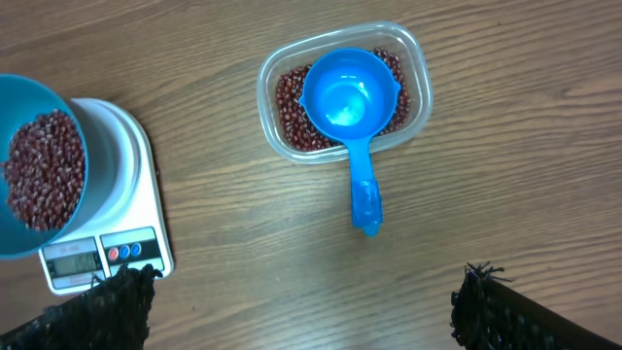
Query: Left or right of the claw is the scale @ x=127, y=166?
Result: left
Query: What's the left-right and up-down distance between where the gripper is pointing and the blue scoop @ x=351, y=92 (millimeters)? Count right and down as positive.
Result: (43, -11)
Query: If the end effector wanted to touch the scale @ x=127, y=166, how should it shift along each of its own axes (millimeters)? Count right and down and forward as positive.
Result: (-200, 65, 244)
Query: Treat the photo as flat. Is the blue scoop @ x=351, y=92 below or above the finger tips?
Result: above
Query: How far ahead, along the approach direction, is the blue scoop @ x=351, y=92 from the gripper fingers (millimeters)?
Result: 264
